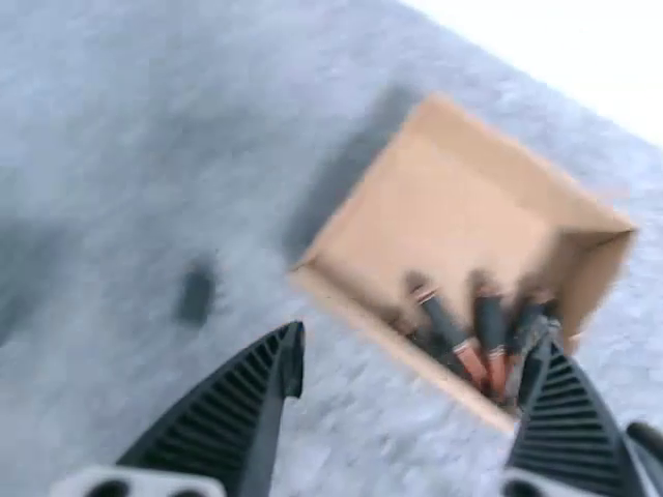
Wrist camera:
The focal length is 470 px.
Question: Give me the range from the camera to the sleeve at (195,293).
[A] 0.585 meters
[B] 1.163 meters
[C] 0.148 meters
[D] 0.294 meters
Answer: [D] 0.294 meters

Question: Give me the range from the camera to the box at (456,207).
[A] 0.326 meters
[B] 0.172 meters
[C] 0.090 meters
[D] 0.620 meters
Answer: [A] 0.326 meters

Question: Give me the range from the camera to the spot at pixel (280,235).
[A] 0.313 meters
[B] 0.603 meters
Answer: [A] 0.313 meters

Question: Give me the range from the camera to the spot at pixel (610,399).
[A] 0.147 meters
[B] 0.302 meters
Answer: [B] 0.302 meters

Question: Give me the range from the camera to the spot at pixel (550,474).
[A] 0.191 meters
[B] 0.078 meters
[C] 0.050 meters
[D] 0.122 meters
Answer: [B] 0.078 meters

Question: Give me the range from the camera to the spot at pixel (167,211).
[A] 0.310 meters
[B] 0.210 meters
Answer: [A] 0.310 meters

